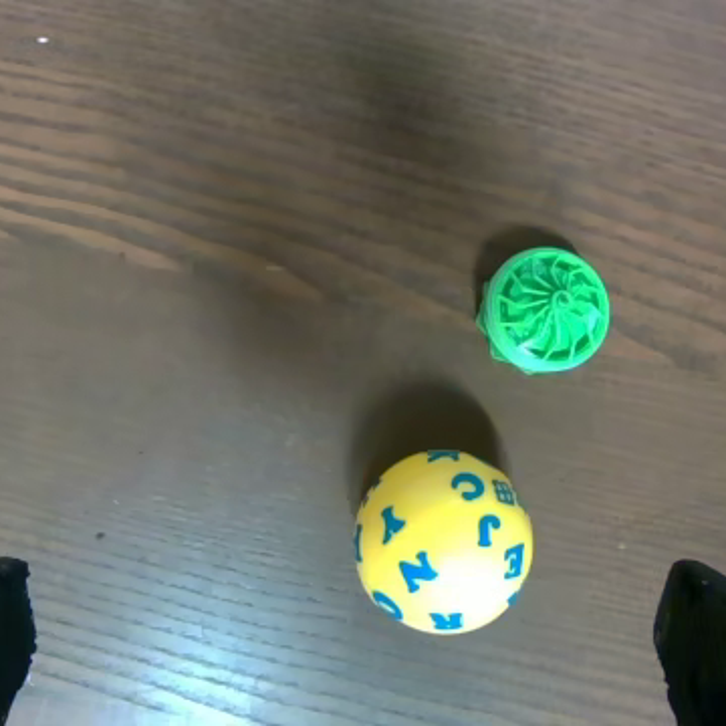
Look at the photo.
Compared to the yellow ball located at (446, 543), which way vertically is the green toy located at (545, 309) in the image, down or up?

up

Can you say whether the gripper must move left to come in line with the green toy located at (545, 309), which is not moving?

Nope

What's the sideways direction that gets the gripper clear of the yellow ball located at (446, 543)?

left

